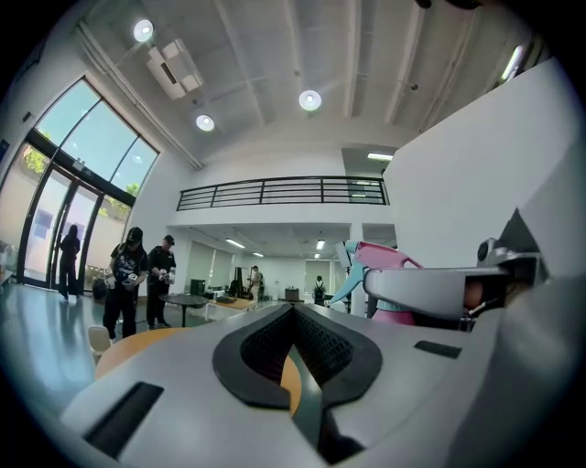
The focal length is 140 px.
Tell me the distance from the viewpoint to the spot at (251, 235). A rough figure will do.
About 4.38 m
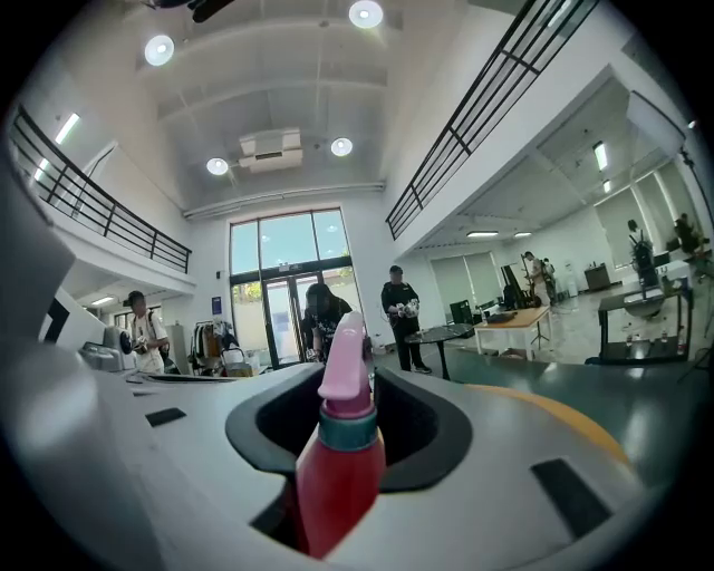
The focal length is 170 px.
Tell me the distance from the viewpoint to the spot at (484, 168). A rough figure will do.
About 1.47 m
